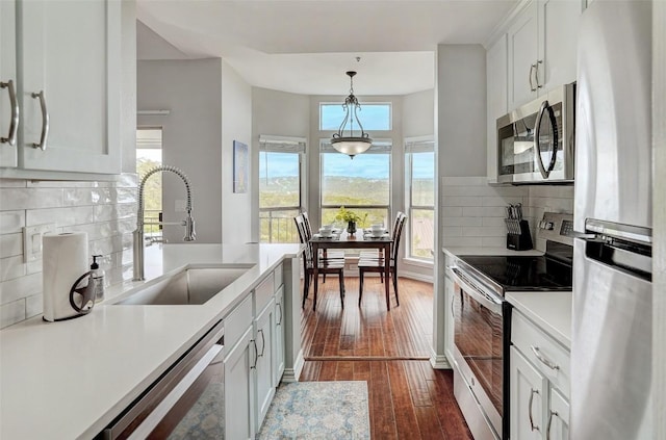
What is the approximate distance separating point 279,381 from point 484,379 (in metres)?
1.37

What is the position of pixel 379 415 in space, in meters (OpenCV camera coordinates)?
(0.28, 1.16, 2.54)

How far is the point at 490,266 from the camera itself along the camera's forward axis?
2336 millimetres

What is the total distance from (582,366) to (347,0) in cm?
230

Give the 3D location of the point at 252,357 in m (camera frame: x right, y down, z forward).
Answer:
(-0.38, 0.65, 2.03)

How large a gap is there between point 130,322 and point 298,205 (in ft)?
16.8

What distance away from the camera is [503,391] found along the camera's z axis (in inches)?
68.8

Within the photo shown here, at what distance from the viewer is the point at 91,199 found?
5.56 feet

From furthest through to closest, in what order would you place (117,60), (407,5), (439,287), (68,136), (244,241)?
1. (244,241)
2. (439,287)
3. (407,5)
4. (117,60)
5. (68,136)

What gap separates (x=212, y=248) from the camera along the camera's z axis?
3.10 metres

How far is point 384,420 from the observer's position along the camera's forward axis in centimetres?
248

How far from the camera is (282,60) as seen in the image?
4.60 meters

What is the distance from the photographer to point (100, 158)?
1298 millimetres

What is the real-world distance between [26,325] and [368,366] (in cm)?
242

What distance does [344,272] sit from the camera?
6.70 m

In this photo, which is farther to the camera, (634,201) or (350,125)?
(350,125)

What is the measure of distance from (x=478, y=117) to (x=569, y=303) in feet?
6.34

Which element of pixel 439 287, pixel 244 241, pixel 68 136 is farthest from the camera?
pixel 244 241

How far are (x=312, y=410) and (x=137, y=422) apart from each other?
6.11 ft

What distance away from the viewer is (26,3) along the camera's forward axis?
1005mm

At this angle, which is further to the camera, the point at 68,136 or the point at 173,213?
the point at 173,213

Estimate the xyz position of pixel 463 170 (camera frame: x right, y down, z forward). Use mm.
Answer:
(982, -376, 3211)

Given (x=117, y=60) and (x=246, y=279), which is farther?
(x=246, y=279)
